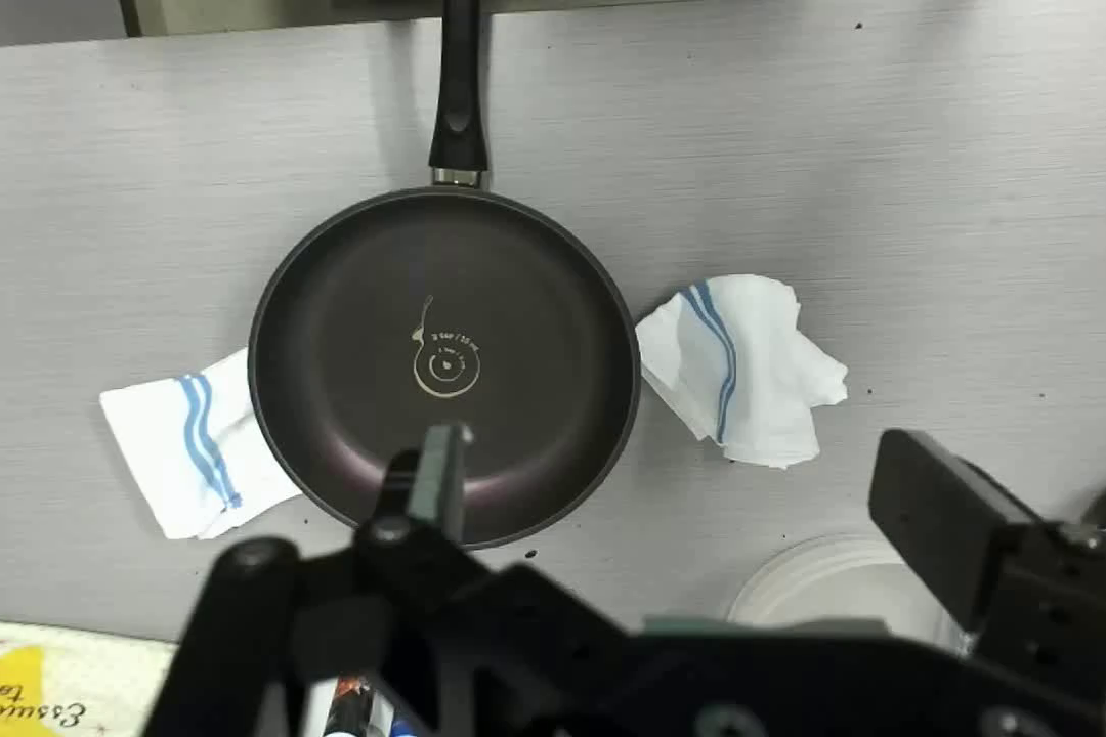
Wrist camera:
- Before the grasp: does the towel at pixel (739, 372) fit within a 6cm grip aperture?
- no
- I need the actual distance from the pan at pixel (443, 313) to the towel at pixel (739, 372), not the on-screen one.
- approx. 26.1cm
- What's the range from the camera to the pan at pixel (443, 313)?
- approx. 63.9cm
- i need the depth for the towel at pixel (739, 372)
- approx. 65.5cm
